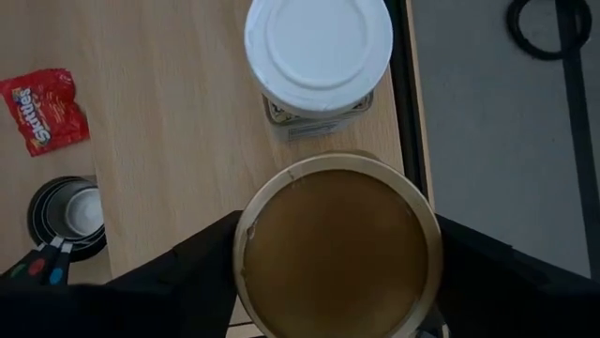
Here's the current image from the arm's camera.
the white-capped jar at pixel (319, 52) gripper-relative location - 1 cm to the left / 6 cm up / 0 cm forward
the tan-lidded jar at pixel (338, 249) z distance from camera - 8 cm
